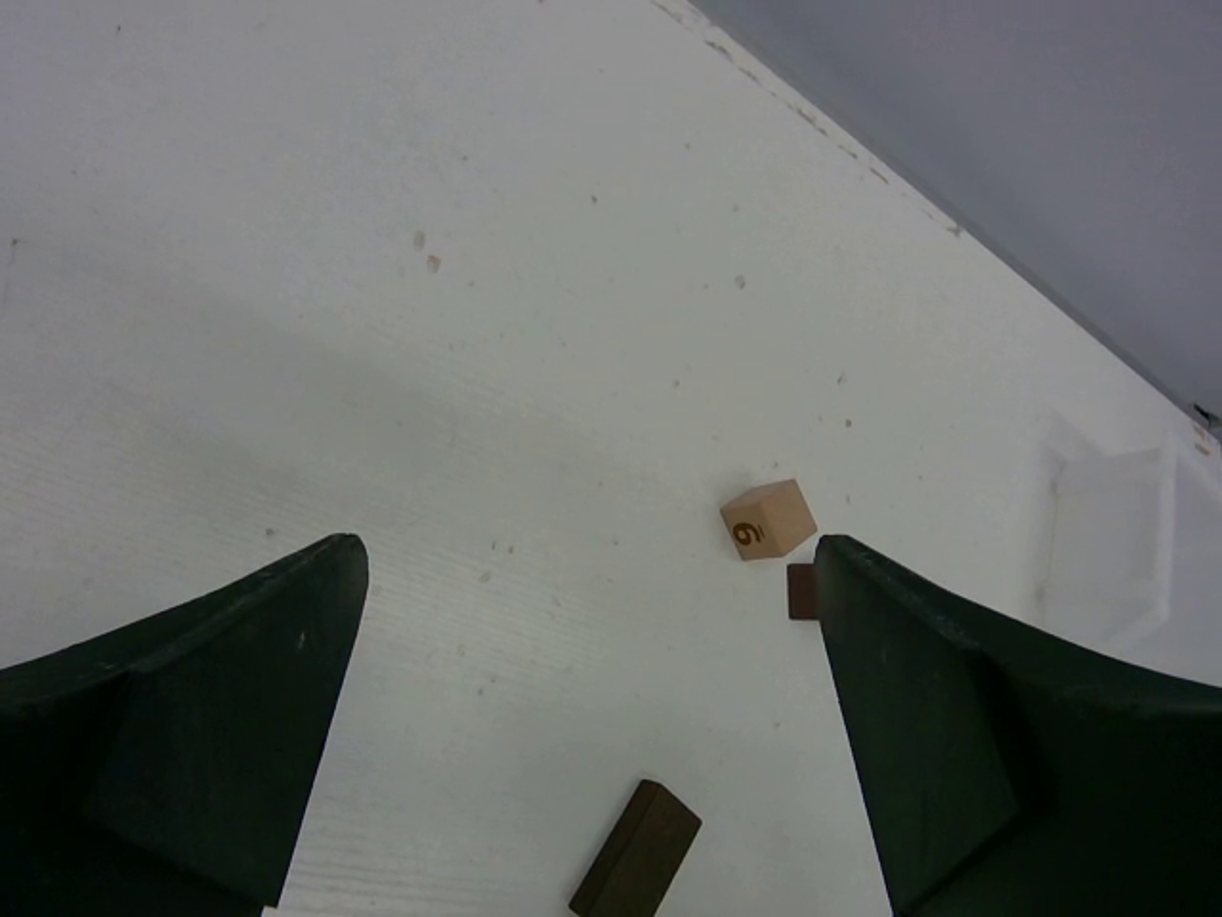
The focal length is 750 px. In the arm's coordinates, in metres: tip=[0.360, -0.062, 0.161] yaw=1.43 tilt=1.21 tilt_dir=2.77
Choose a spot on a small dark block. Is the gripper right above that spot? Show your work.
Small dark block: at (800, 591)
Where the gripper would land: (373, 640)
Gap right in the image ≈ 0.222 m
Gap up in the image ≈ 0.033 m
Image right, in the arm's axes = (cos(yaw), sin(yaw)) = (cos(1.43), sin(1.43)) = (0.140, 0.990)
Image up, in the arm's axes = (-sin(yaw), cos(yaw)) = (-0.990, 0.140)
Move = gap right × image right + gap up × image up = 0.222 × (0.140, 0.990) + 0.033 × (-0.990, 0.140) = (-0.002, 0.224) m
New position = tip + move = (0.360, -0.062) + (-0.002, 0.224) = (0.358, 0.162) m
Distance to move = √((-0.002)² + 0.224²) = 0.224 m
Lined up (within 0.02 m)? 0.224 ≥ 0.02, so no
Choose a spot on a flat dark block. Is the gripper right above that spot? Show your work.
Flat dark block: at (636, 851)
Where the gripper would land: (373, 640)
Gap right in the image ≈ 0.114 m
Gap up in the image ≈ -0.082 m
Image right, in the arm's axes = (cos(yaw), sin(yaw)) = (cos(1.43), sin(1.43)) = (0.140, 0.990)
Image up, in the arm's axes = (-sin(yaw), cos(yaw)) = (-0.990, 0.140)
Move = gap right × image right + gap up × image up = 0.114 × (0.140, 0.990) + (-0.082) × (-0.990, 0.140) = (0.097, 0.101) m
New position = tip + move = (0.360, -0.062) + (0.097, 0.101) = (0.457, 0.039) m
Distance to move = √(0.097² + 0.101²) = 0.140 m
Lined up (within 0.02 m)? 0.140 ≥ 0.02, so no
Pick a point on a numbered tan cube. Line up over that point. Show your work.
Numbered tan cube: at (768, 520)
Where the gripper would land: (373, 640)
Gap right in the image ≈ 0.176 m
Gap up in the image ≈ 0.061 m
Image right, in the arm's axes = (cos(yaw), sin(yaw)) = (cos(1.43), sin(1.43)) = (0.140, 0.990)
Image up, in the arm's axes = (-sin(yaw), cos(yaw)) = (-0.990, 0.140)
Move = gap right × image right + gap up × image up = 0.176 × (0.140, 0.990) + 0.061 × (-0.990, 0.140) = (-0.036, 0.183) m
New position = tip + move = (0.360, -0.062) + (-0.036, 0.183) = (0.324, 0.121) m
Distance to move = √((-0.036)² + 0.183²) = 0.187 m
Lined up before moving (within 0.02 m)? 0.187 ≥ 0.02, so no
